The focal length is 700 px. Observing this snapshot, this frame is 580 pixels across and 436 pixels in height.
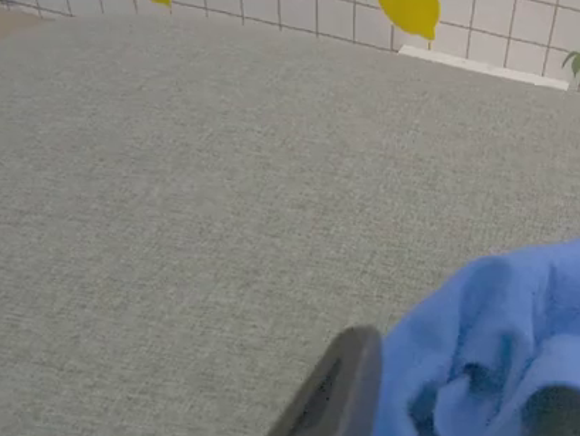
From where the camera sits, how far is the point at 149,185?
29.2cm

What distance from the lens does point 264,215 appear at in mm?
269

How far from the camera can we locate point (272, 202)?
0.905 ft

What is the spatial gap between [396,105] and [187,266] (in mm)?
142

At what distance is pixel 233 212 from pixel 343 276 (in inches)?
2.13

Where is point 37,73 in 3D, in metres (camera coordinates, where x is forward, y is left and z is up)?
(0.387, 0.117, 0.068)

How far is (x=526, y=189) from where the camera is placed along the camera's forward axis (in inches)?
10.83

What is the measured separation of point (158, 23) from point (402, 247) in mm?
251

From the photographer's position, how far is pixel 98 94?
0.36m

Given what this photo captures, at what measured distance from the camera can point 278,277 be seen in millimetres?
241

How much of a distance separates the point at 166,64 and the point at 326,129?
10.5cm

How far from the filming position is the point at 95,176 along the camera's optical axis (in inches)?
11.79

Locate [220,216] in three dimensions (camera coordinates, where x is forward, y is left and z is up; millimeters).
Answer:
(271, 24, 0)

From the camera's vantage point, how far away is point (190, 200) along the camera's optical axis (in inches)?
11.02

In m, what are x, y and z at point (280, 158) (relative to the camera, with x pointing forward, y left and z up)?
(0.301, 0.003, 0.024)

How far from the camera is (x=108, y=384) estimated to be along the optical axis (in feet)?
0.69

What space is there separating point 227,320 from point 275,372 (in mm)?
28
